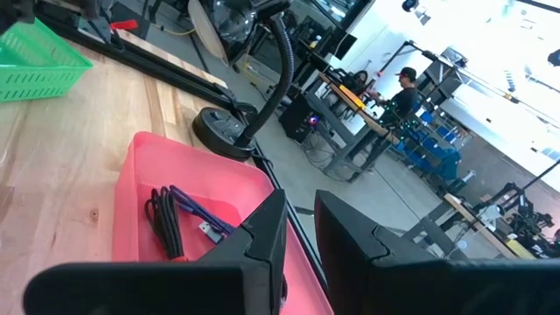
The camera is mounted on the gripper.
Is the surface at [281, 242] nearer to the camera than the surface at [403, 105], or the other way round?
The surface at [281, 242].

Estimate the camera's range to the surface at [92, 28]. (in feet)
1.7 feet.

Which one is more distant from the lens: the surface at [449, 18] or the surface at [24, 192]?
The surface at [449, 18].

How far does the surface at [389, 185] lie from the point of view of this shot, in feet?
14.5 feet.

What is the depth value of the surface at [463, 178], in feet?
14.0 feet.

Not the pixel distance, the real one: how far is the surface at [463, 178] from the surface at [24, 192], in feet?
16.5 feet.

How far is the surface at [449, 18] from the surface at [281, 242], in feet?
17.9 feet.

